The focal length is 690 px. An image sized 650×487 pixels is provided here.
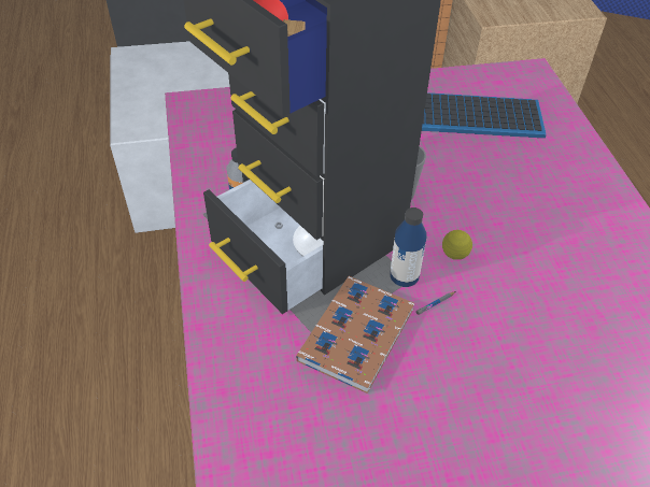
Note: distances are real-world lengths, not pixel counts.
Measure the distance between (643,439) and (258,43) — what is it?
2.715 ft

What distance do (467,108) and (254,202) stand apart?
588 mm

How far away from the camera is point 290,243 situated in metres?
1.313

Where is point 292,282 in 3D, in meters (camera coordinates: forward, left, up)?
(1.165, 0.055, -0.065)

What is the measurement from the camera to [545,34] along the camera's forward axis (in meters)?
2.604

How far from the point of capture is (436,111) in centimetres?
158.0

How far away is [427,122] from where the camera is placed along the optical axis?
5.095 ft

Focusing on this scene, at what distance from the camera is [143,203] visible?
2.486 meters

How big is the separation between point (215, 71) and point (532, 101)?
51.97 inches

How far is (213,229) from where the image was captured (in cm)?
127.2

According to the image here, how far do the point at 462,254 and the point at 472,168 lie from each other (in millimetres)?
284

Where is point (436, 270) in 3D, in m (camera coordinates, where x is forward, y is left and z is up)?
(1.286, -0.208, -0.050)

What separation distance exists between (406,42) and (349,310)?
46.8 centimetres

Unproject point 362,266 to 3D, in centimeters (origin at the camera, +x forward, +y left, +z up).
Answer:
(127.2, -6.9, -4.2)

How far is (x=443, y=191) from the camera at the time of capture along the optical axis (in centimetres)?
142.7

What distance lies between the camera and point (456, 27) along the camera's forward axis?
9.115ft

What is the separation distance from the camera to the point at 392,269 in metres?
1.249

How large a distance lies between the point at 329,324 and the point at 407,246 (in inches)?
7.35
